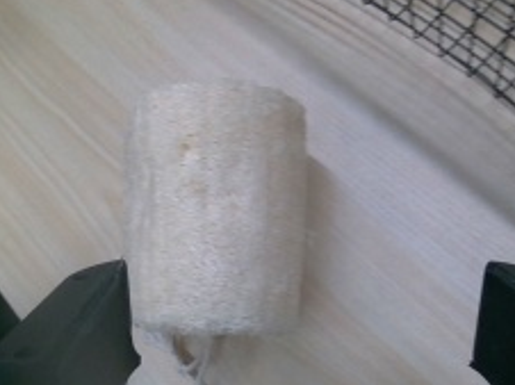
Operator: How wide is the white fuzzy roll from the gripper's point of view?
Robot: 2.3 inches
